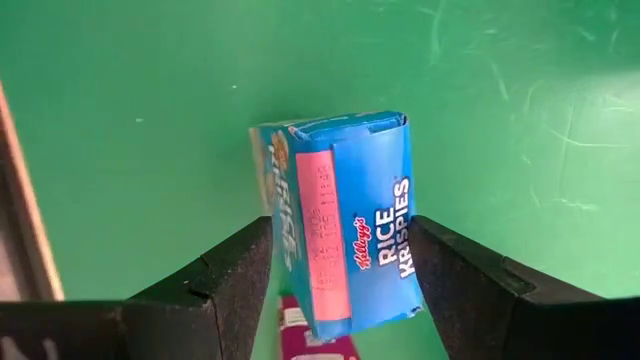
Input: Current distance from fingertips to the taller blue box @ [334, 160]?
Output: Close to 1.1 in.
